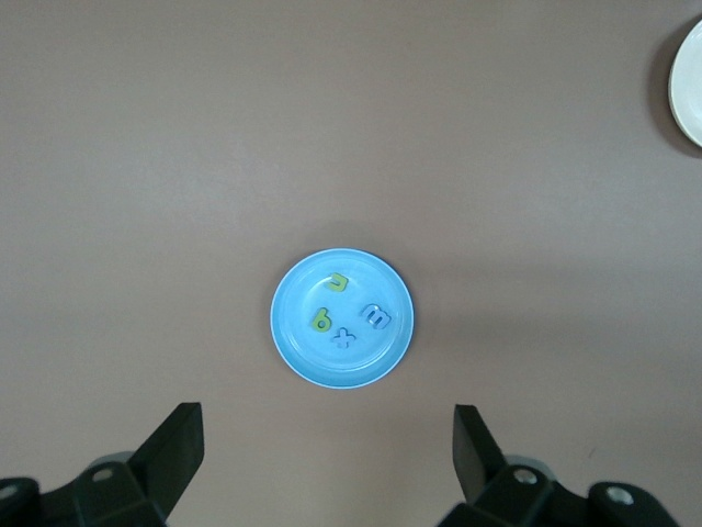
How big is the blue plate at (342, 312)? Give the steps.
Physical size: about 19.8 cm
Opposite edges: (271, 318), (412, 318)
Apparent size = 412 - 271 = 141 px
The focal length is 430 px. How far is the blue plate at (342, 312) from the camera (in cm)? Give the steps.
Distance = focal length * physical size / apparent size = 430 * 19.8 / 141 = 60.4 cm
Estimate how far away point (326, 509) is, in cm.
64.9
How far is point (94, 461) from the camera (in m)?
0.639
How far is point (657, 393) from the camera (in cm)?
63.2
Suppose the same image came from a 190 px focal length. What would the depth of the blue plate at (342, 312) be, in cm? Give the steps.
Distance = focal length * physical size / apparent size = 190 * 19.8 / 141 = 26.7 cm
